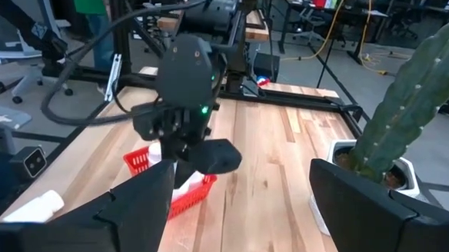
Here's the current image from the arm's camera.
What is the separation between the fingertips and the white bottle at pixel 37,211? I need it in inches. approximately 16.4 inches
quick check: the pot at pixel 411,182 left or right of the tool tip right
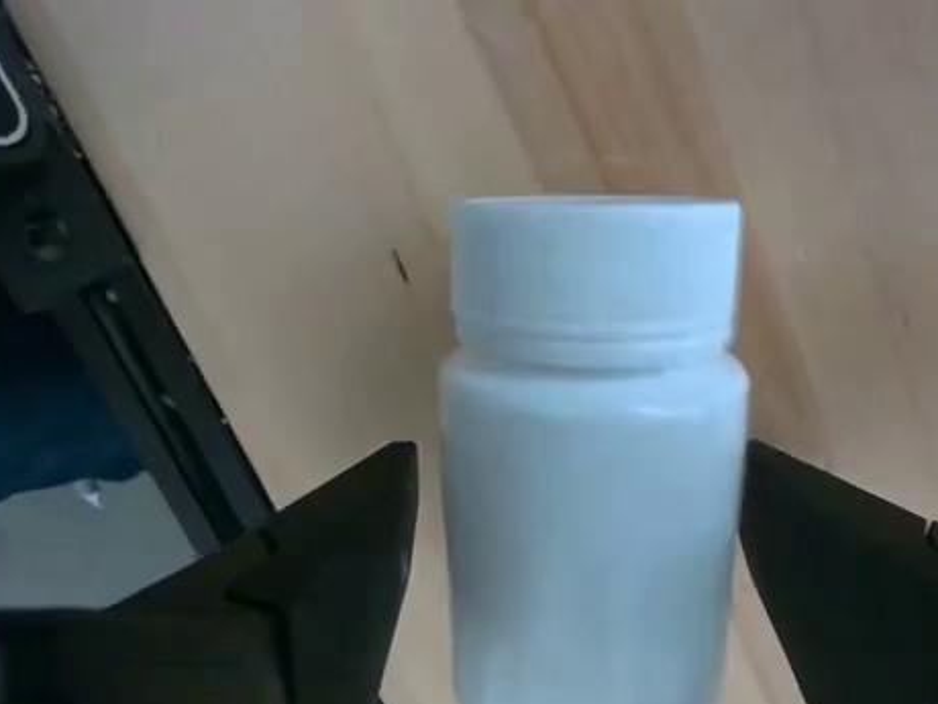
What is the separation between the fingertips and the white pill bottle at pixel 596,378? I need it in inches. approximately 1.6 inches
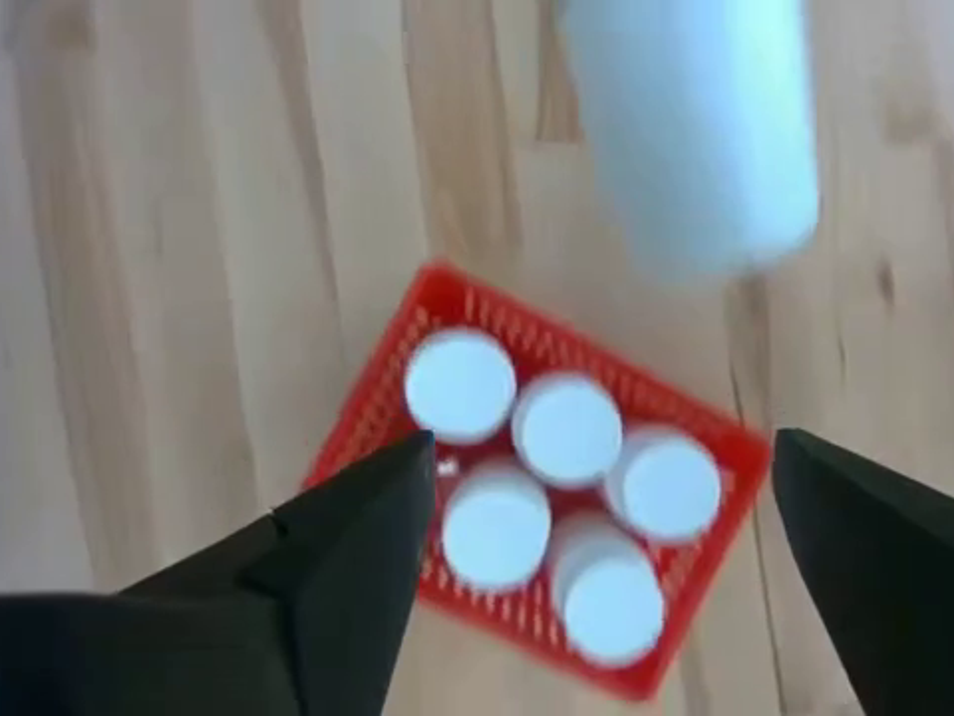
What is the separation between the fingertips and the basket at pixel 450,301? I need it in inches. approximately 5.9 inches
